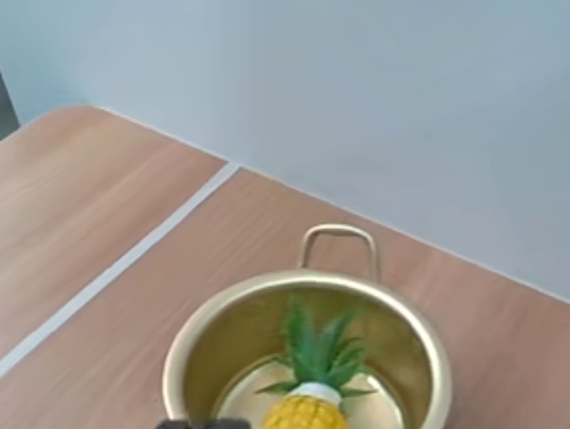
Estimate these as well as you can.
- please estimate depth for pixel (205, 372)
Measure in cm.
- 48.6 centimetres
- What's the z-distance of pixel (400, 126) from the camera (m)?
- 0.570 metres
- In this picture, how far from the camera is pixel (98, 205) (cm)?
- 67.7 centimetres
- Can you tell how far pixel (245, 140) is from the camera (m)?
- 0.688 metres
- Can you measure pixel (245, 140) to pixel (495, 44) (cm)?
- 26.7 centimetres
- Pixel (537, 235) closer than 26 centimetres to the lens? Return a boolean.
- false
